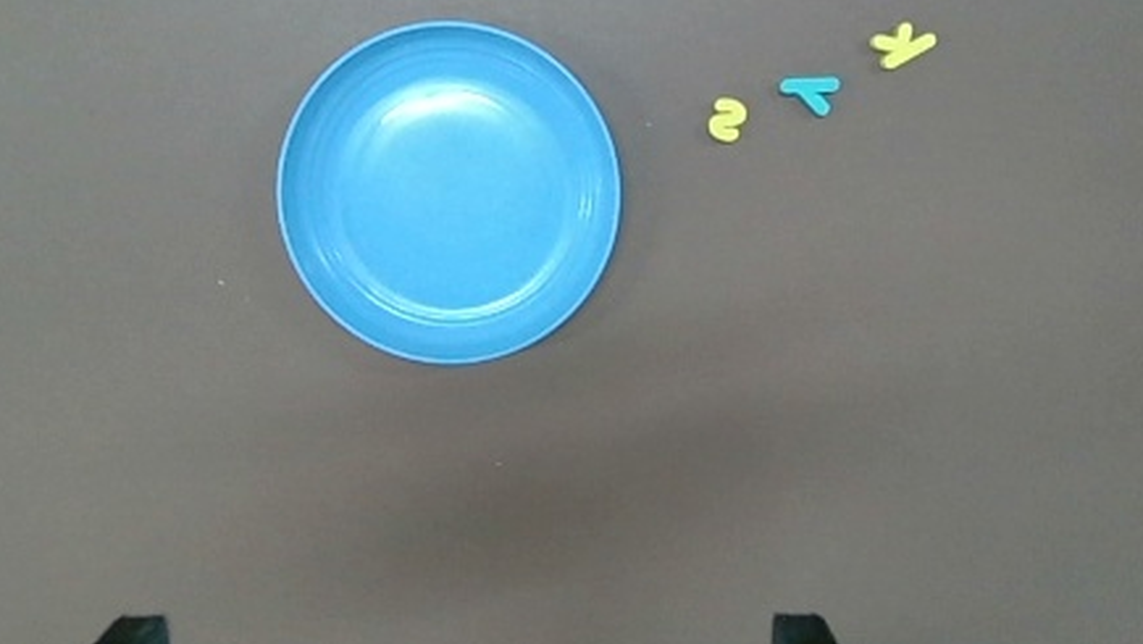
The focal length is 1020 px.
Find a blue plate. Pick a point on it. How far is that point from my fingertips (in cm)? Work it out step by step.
Where the fingertips would meet: at (475, 638), depth ≈ 16.4 cm
Blue plate: at (453, 195), depth ≈ 60.3 cm
Ahead = object depth - fingertip depth = 60.3 - 16.4 = 43.9 cm
Right of the fingertips ≈ -4.0 cm
Down from the fingertips ≈ -9.6 cm
Distance = √(ahead² + right² + down²) = √(43.9² + (-4.0)² + (-9.6)²) = 45.1 cm
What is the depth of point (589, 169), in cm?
59.5
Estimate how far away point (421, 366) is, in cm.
62.6
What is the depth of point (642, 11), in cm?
59.7
